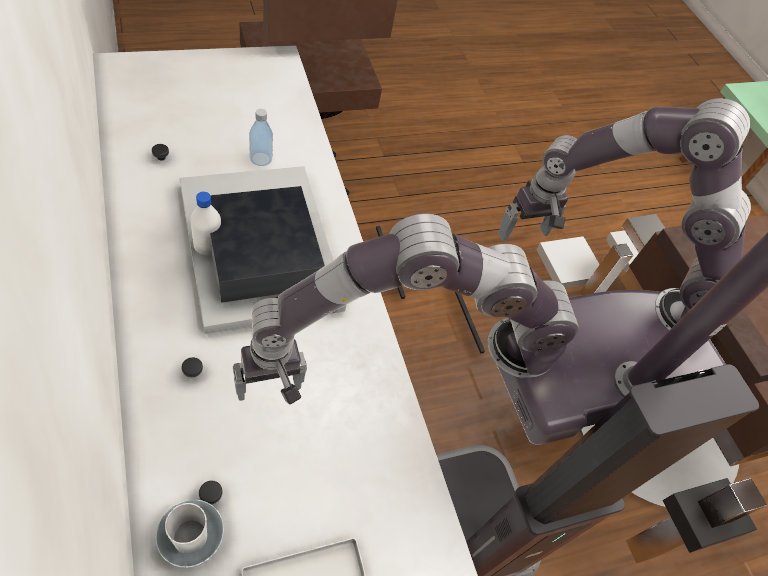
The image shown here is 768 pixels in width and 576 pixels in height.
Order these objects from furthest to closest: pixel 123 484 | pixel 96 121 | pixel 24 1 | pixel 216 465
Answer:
pixel 96 121 → pixel 216 465 → pixel 123 484 → pixel 24 1

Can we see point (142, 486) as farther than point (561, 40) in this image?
No

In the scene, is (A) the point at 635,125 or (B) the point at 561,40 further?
(B) the point at 561,40

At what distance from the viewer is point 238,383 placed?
3.670 feet

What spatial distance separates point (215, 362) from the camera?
155.0cm

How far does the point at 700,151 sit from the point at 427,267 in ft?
1.689

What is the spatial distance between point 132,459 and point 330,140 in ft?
7.473

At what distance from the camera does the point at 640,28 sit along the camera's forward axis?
447.8cm

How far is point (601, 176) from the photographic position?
11.561 feet

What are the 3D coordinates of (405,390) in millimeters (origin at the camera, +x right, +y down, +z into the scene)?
(53, 252, 1588)

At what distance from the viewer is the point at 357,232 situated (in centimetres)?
185.2

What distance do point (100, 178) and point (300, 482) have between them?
999mm

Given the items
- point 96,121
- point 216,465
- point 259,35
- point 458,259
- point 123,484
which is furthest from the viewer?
point 259,35

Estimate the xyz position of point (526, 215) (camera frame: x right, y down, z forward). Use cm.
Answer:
(29.4, -15.0, 133.2)

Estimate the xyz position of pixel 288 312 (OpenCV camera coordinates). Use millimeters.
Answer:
(-142, 37, 961)

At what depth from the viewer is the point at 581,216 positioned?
3.321 metres

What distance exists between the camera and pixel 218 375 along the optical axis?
1.532 metres

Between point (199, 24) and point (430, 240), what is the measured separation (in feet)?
11.137

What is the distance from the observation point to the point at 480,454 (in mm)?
2220

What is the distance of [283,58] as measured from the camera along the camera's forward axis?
2249mm

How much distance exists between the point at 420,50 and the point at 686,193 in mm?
1755

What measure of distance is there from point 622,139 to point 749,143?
300.3cm
